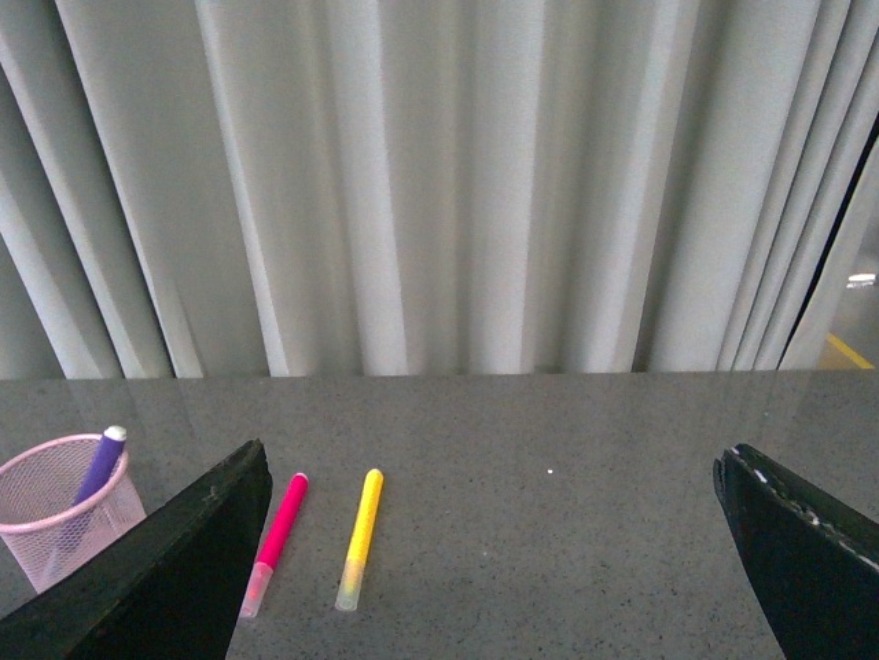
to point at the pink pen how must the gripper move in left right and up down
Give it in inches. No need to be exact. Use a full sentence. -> The lateral and vertical move bringing the gripper in line with the pink pen is 6 inches to the left and 11 inches down.
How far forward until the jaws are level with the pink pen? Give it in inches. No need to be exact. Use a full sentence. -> The axial distance from the jaws to the pink pen is 8 inches.
